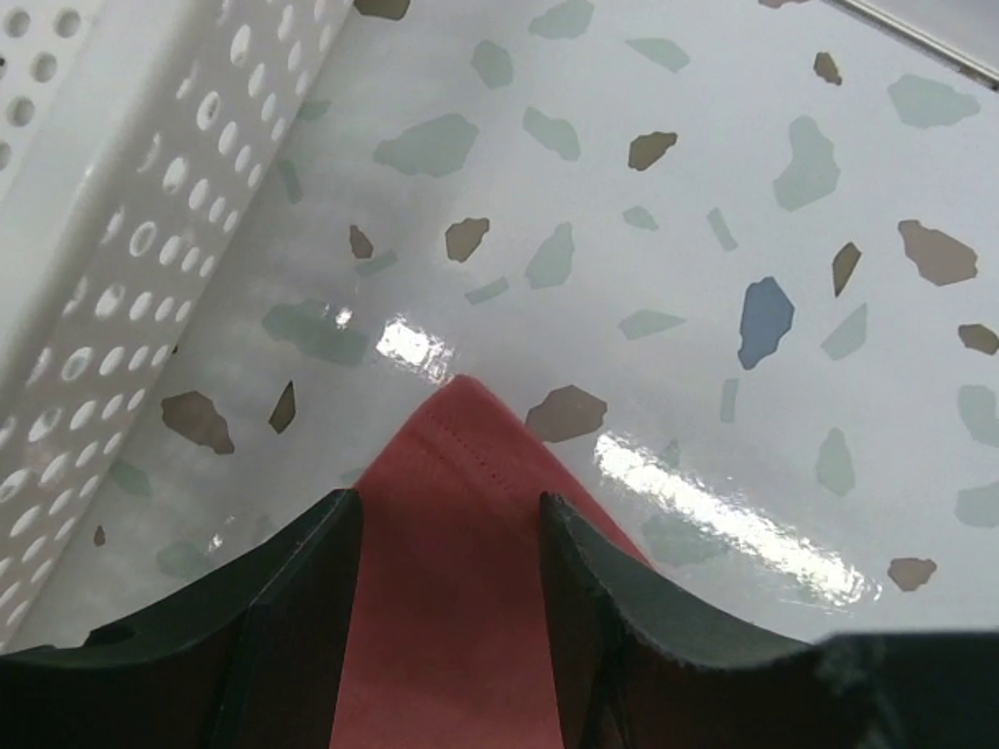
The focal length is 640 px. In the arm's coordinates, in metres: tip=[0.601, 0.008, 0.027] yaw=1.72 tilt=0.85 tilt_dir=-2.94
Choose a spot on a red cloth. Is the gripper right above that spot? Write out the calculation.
Red cloth: at (448, 703)
Going straight down, the gripper lands at: (449, 504)
Gap right in the image ≈ -0.001 m
Gap up in the image ≈ -0.049 m
Image right, in the arm's axes = (cos(yaw), sin(yaw)) = (cos(1.72), sin(1.72)) = (-0.149, 0.989)
Image up, in the arm's axes = (-sin(yaw), cos(yaw)) = (-0.989, -0.149)
Move = gap right × image right + gap up × image up = -0.001 × (-0.149, 0.989) + (-0.049) × (-0.989, -0.149) = (0.049, 0.006) m
Target = tip + move = (0.601, 0.008) + (0.049, 0.006) = (0.650, 0.014) m
Length of the move = √(0.049² + 0.006²) = 0.049 m
Lined up (within 0.02 m)? 0.049 ≥ 0.02, so no
